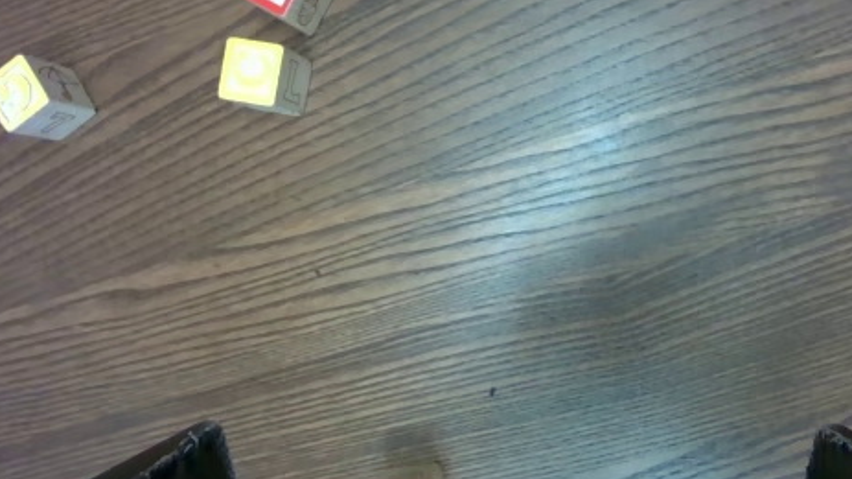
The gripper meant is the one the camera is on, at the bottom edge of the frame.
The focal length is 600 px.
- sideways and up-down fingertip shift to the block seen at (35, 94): 24.5 cm to the left, then 1.2 cm up
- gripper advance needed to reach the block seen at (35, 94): 22.9 cm
